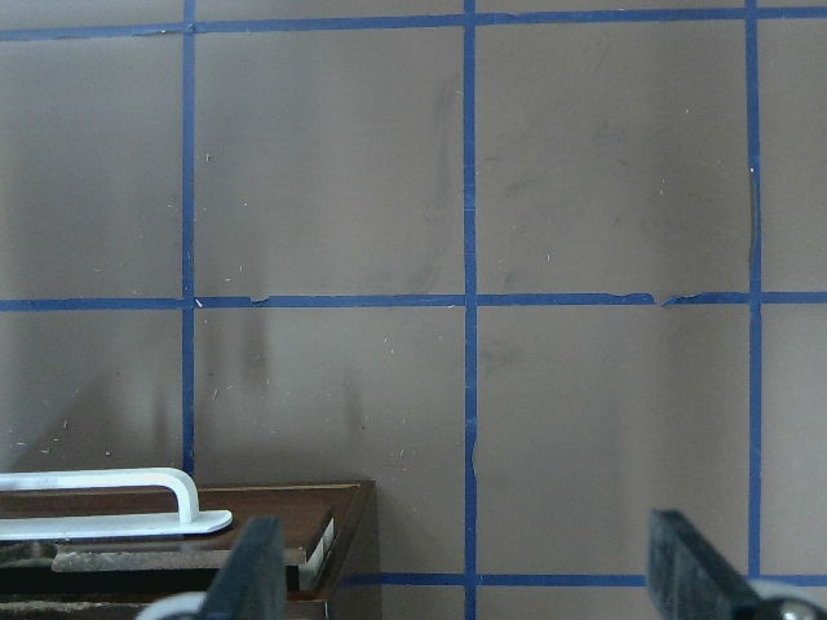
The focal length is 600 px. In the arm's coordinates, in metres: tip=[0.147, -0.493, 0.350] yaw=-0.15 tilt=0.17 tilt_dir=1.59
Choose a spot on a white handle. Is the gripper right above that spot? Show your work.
White handle: at (194, 522)
Spot straight below the gripper: (447, 404)
Offset right in the picture ≈ -0.162 m
Offset up in the picture ≈ -0.058 m
Picture right, in the arm's axes = (cos(yaw), sin(yaw)) = (cos(-0.15), sin(-0.15)) = (0.989, -0.149)
Picture up, in the arm's axes = (-sin(yaw), cos(yaw)) = (0.149, 0.989)
Move = offset right × picture right + offset up × picture up = -0.162 × (0.989, -0.149) + (-0.058) × (0.149, 0.989) = (-0.169, -0.033) m
New position = tip + move = (0.147, -0.493) + (-0.169, -0.033) = (-0.022, -0.526) m
Length of the move = √((-0.169)² + (-0.033)²) = 0.172 m
Lined up (within 0.02 m)? 0.172 ≥ 0.02, so no
